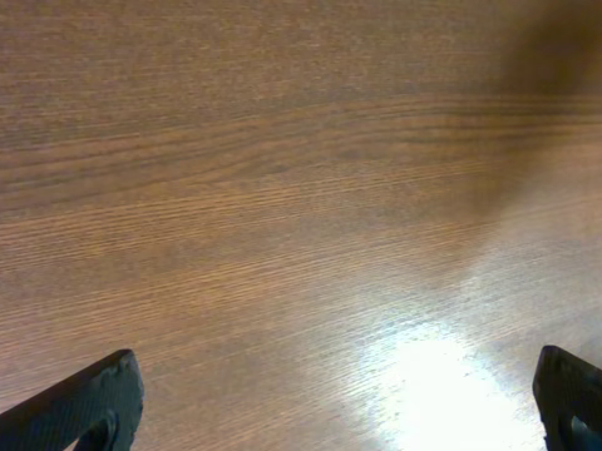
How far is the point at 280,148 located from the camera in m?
0.268

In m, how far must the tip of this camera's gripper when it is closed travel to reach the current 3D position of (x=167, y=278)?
0.178

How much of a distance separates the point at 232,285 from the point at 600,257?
36.4 centimetres

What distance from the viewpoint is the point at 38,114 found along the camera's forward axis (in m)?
0.225

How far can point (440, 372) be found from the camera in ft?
1.054

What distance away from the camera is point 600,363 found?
0.390 metres

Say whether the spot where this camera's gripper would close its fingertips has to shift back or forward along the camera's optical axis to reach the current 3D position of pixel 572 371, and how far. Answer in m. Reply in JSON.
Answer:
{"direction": "back", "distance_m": 0.019}

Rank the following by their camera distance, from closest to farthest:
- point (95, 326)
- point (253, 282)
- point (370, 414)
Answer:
1. point (95, 326)
2. point (253, 282)
3. point (370, 414)

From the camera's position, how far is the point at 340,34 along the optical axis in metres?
0.278

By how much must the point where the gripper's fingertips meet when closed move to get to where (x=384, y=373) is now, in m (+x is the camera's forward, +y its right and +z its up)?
(0.209, 0.055, -0.079)

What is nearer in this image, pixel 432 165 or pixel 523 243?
pixel 432 165

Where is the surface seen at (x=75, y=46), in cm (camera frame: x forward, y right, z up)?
(22.9, -12.0, 9.6)

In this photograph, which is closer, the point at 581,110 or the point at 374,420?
the point at 374,420

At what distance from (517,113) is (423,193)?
12.1 cm

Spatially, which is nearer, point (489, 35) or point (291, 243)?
point (291, 243)

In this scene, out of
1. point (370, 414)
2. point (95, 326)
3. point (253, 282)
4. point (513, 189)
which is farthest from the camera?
point (513, 189)

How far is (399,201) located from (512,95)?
5.71 inches

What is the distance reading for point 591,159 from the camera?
368mm

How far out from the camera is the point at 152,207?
0.246 m

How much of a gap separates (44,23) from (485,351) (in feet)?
1.244

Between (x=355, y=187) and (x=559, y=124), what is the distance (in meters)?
0.220

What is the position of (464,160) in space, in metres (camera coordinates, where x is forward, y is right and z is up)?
(0.318, 0.132, 0.052)

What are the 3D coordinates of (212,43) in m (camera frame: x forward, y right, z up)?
(0.251, -0.053, 0.110)

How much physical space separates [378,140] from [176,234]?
15.1cm

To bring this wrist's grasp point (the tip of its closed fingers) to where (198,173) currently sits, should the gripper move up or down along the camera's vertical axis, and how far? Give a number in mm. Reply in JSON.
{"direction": "up", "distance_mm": 65}

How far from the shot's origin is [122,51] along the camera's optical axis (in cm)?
23.6

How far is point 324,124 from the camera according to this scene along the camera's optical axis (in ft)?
0.908
